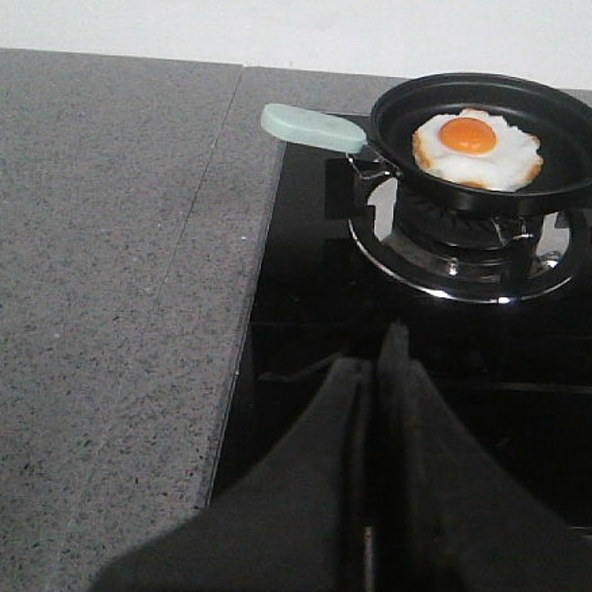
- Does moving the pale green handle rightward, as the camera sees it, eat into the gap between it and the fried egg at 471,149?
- yes
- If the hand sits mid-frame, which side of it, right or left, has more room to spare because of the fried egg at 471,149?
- left
